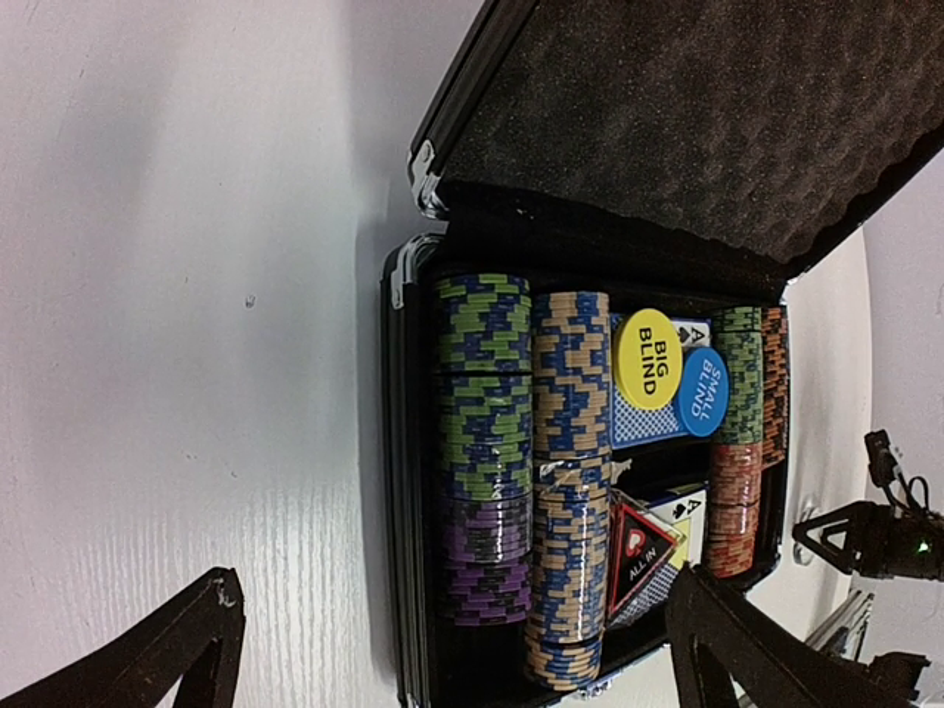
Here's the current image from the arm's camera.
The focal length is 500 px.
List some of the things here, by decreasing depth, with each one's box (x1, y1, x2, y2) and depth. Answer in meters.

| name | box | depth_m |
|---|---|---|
| yellow big blind button | [614, 308, 683, 410] | 0.233 |
| black poker case | [382, 0, 944, 708] | 0.196 |

